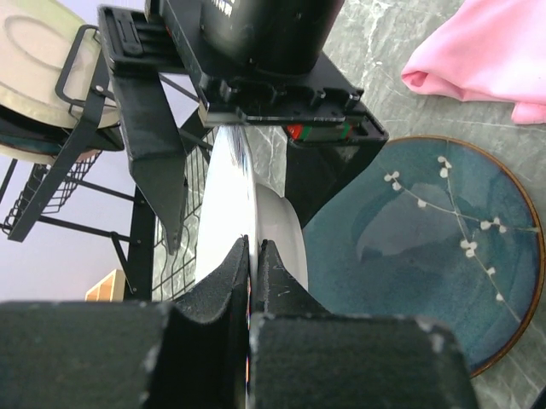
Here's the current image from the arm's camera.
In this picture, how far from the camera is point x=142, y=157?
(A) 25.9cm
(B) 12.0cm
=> (B)
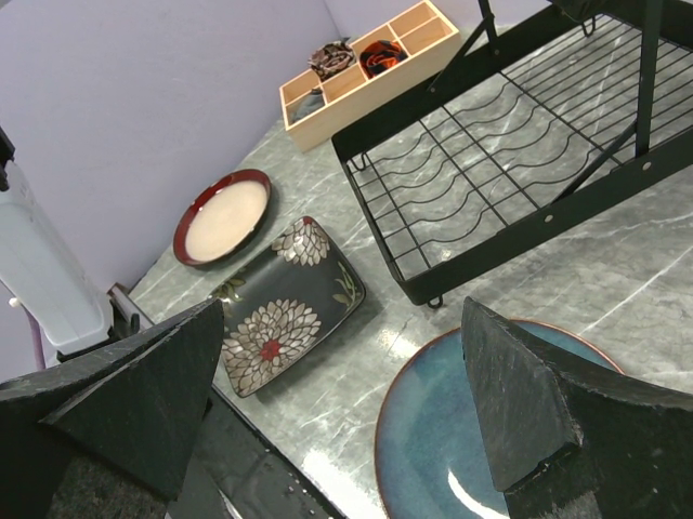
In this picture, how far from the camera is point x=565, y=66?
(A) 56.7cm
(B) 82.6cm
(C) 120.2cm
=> (A)
